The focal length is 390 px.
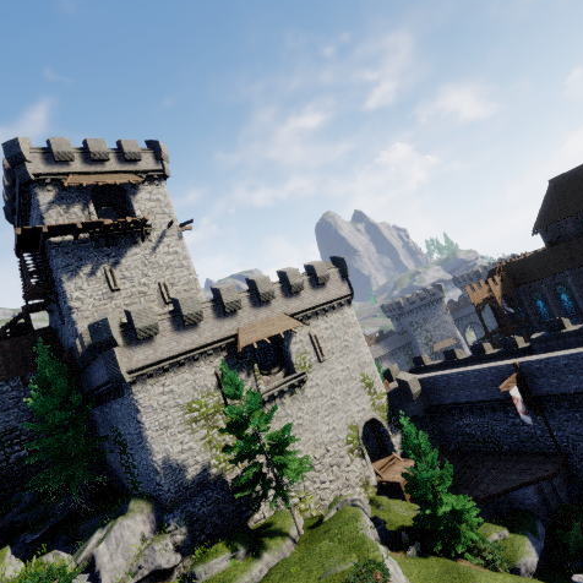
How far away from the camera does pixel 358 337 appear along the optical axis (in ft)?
114

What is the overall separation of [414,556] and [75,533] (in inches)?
821

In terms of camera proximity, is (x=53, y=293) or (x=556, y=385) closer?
(x=556, y=385)

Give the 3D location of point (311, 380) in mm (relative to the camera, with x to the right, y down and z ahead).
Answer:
(1658, 6823, 30886)

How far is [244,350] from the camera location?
93.6 ft

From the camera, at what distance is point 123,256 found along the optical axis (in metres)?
31.3

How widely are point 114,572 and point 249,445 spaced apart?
27.9 ft

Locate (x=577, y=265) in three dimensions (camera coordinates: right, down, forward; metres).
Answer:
(34.03, -3.16, 44.53)

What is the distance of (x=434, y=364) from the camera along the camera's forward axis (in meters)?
38.8

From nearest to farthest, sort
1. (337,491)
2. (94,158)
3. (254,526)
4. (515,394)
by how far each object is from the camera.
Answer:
(254,526), (515,394), (337,491), (94,158)

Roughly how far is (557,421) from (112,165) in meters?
39.3

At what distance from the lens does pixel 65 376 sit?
29.1 metres

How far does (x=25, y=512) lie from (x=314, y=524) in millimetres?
18985

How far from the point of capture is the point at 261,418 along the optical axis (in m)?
22.6

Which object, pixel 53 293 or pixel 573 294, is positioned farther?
pixel 573 294

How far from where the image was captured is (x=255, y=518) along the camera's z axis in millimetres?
24851

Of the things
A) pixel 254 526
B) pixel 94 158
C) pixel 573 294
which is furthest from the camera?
pixel 573 294

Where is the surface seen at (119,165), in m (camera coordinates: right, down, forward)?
(-14.11, -10.44, 32.65)

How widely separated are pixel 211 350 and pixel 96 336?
275 inches

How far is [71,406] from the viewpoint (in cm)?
2836

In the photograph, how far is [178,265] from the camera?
110 feet

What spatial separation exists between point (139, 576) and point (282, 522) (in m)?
7.83

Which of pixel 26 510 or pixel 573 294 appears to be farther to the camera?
pixel 573 294
